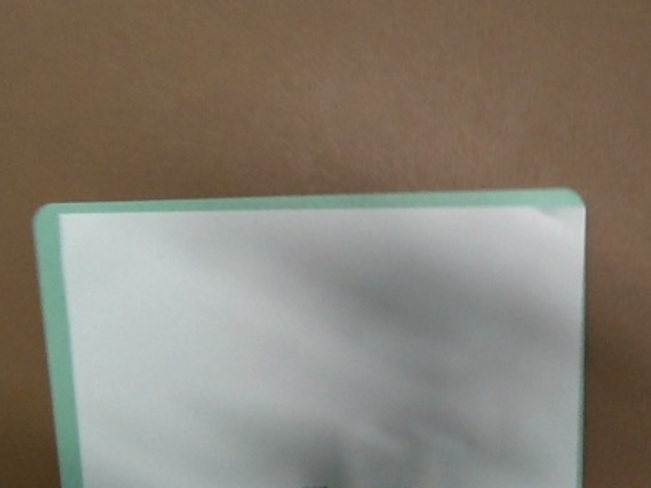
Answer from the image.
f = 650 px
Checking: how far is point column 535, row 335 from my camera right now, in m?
0.248 m
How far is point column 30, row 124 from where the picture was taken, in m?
0.281 m
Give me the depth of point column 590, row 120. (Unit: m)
0.243 m
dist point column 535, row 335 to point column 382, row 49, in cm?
12.7 cm
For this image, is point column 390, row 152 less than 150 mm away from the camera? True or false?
False
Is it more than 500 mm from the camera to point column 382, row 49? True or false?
False
